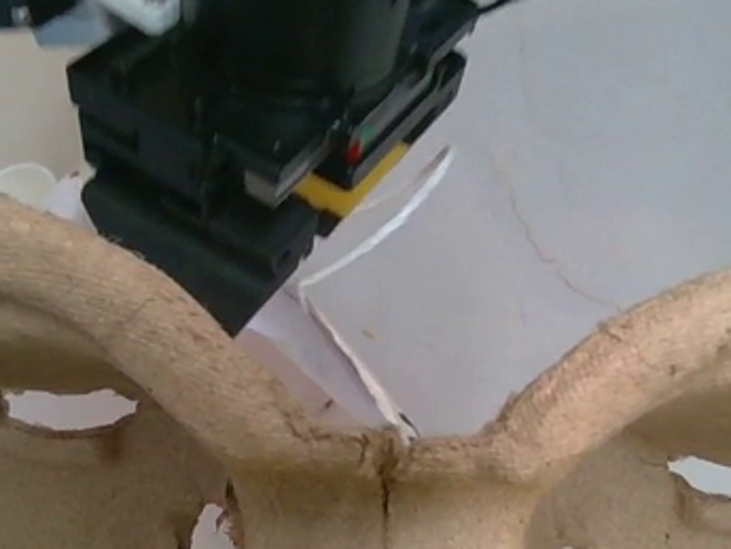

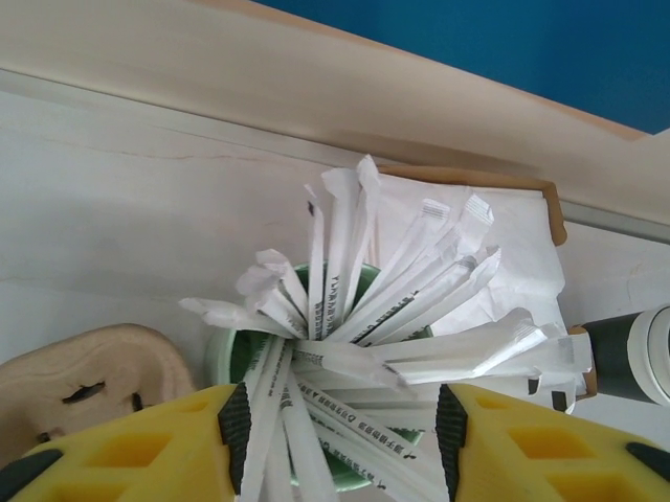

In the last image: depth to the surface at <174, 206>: 33.2 centimetres.
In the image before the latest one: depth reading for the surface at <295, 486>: 7.0 centimetres.
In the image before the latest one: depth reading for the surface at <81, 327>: 7.3 centimetres.
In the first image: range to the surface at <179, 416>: 7.1 centimetres.
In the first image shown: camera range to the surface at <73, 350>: 8.7 centimetres.
